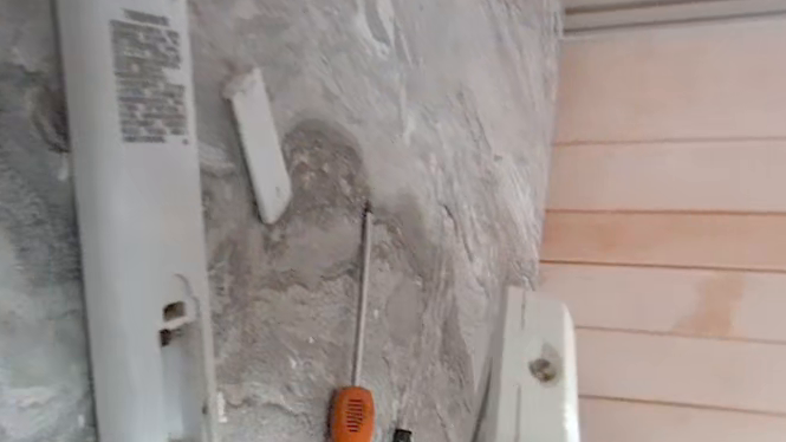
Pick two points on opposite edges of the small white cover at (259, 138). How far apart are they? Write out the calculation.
Physical size ≈ 6.2 cm
Opposite edges: (242, 75), (281, 217)
Size in pixels = sqrt((281 - 242)^2 + (217 - 75)^2) = 147 px
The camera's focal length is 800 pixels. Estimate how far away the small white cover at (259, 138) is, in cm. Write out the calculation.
Distance from the camera = focal length * physical size / size in pixels = 800 * 6.2 / 147 = 33.7 cm
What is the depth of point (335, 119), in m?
0.408
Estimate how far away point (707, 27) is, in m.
0.845
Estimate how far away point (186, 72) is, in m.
0.274
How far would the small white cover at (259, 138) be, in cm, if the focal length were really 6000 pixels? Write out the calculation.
Distance from the camera = focal length * physical size / size in pixels = 6000 * 6.2 / 147 = 253.1 cm
